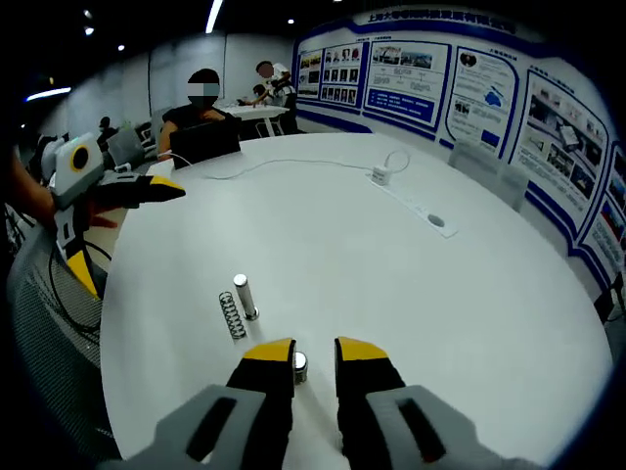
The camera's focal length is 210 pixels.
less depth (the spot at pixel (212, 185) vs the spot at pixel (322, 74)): spot at pixel (212, 185)
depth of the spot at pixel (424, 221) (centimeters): 36
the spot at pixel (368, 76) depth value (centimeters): 204
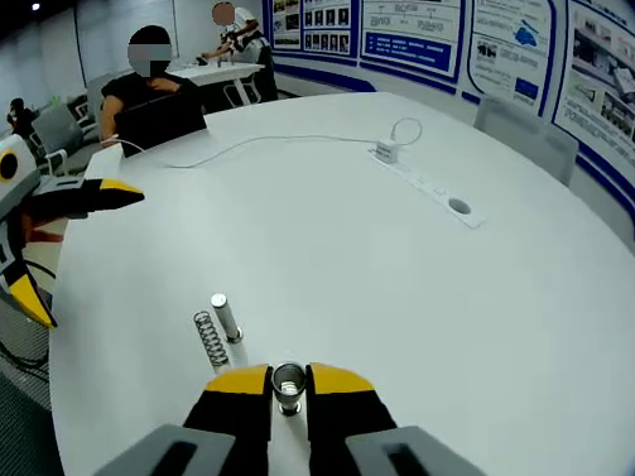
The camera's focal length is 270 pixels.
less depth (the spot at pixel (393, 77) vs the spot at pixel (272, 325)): spot at pixel (272, 325)
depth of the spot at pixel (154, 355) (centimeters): 19
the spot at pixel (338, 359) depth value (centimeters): 21
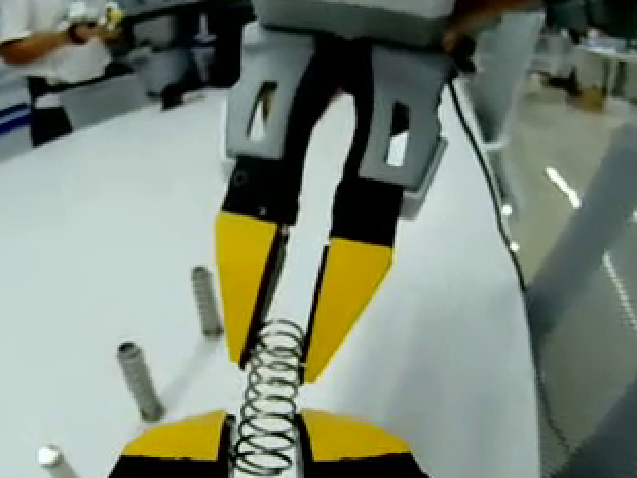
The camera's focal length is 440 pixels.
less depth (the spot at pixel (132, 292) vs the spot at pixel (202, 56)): spot at pixel (132, 292)
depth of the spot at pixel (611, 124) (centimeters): 347
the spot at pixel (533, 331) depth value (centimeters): 33
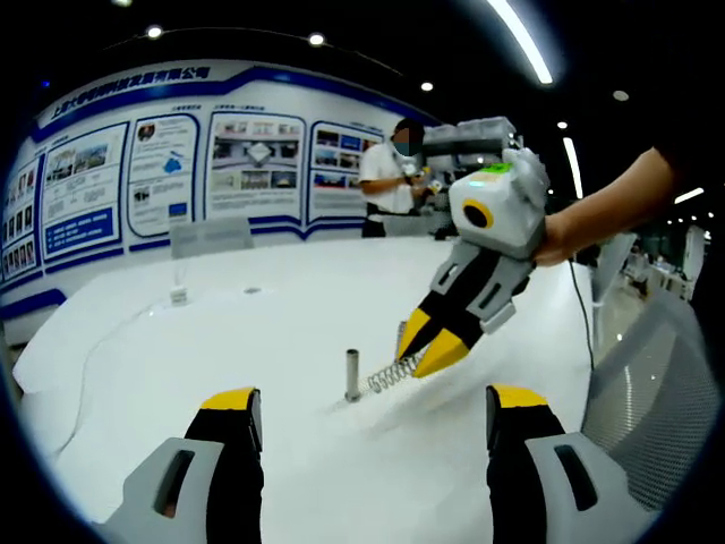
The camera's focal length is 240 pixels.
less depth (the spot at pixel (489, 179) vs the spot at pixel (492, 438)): spot at pixel (492, 438)
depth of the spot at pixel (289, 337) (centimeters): 33
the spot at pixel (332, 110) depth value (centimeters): 209
